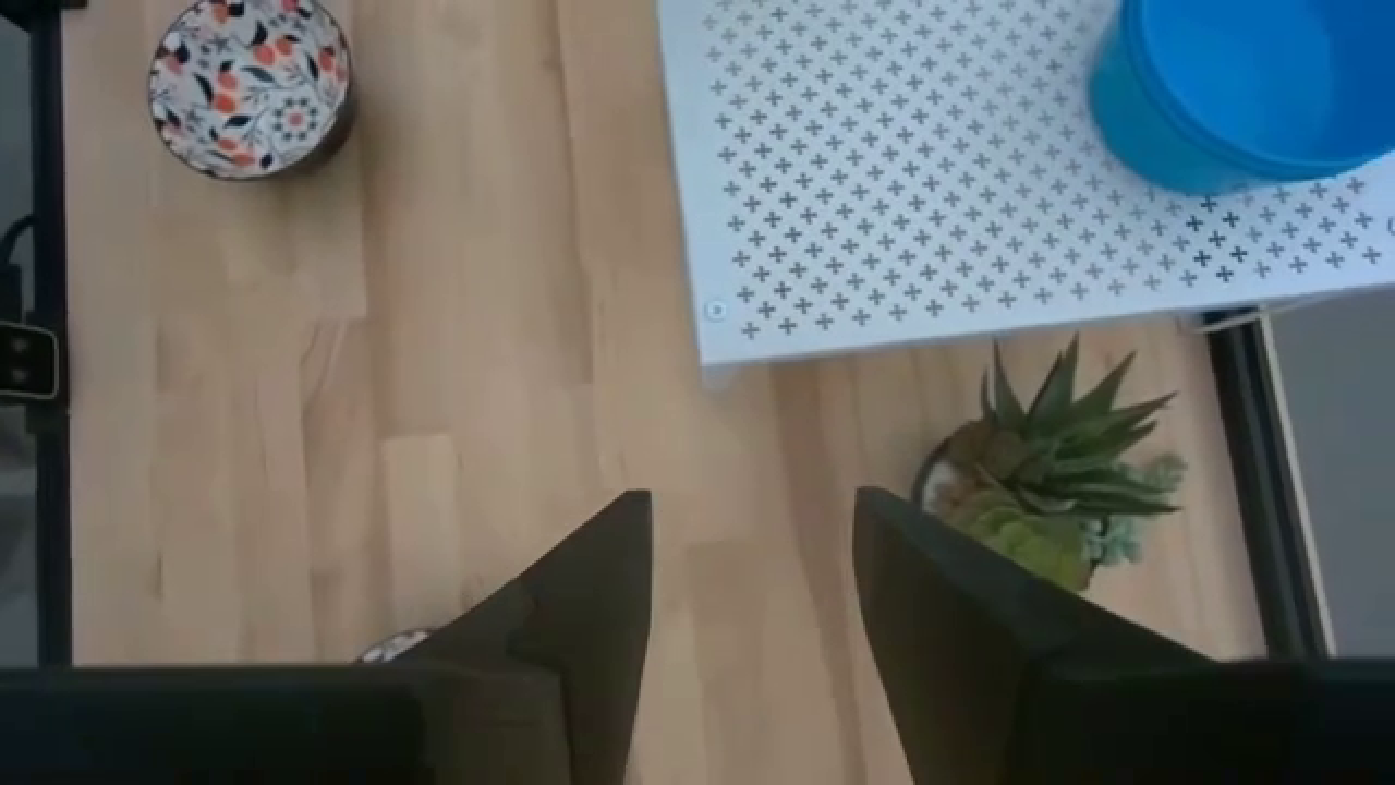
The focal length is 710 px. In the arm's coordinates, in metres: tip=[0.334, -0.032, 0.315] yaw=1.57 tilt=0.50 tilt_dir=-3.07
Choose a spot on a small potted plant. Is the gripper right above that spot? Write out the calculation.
Small potted plant: pixel (1029, 480)
Where the gripper would land: (727, 501)
Gap right in the picture ≈ 0.145 m
Gap up in the picture ≈ 0.011 m
Picture right, in the arm's axes = (cos(yaw), sin(yaw)) = (cos(1.57), sin(1.57)) = (0.001, 1.000)
Picture up, in the arm's axes = (-sin(yaw), cos(yaw)) = (-1.000, 0.001)
Move = gap right × picture right + gap up × picture up = 0.145 × (0.001, 1.000) + 0.011 × (-1.000, 0.001) = (-0.011, 0.145) m
New position = tip + move = (0.334, -0.032) + (-0.011, 0.145) = (0.323, 0.113) m
Length of the move = √((-0.011)² + 0.145²) = 0.145 m
Lined up (within 0.02 m)? 0.145 ≥ 0.02, so no
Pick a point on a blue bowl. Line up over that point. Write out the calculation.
Blue bowl: pixel (1243, 101)
Where the gripper would land: (727, 501)
Gap right in the picture ≈ 0.221 m
Gap up in the picture ≈ 0.173 m
Picture right, in the arm's axes = (cos(yaw), sin(yaw)) = (cos(1.57), sin(1.57)) = (0.001, 1.000)
Picture up, in the arm's axes = (-sin(yaw), cos(yaw)) = (-1.000, 0.001)
Move = gap right × picture right + gap up × picture up = 0.221 × (0.001, 1.000) + 0.173 × (-1.000, 0.001) = (-0.173, 0.221) m
New position = tip + move = (0.334, -0.032) + (-0.173, 0.221) = (0.161, 0.189) m
Length of the move = √((-0.173)² + 0.221²) = 0.281 m
Lined up to begin with (within 0.02 m)? 0.281 ≥ 0.02, so no
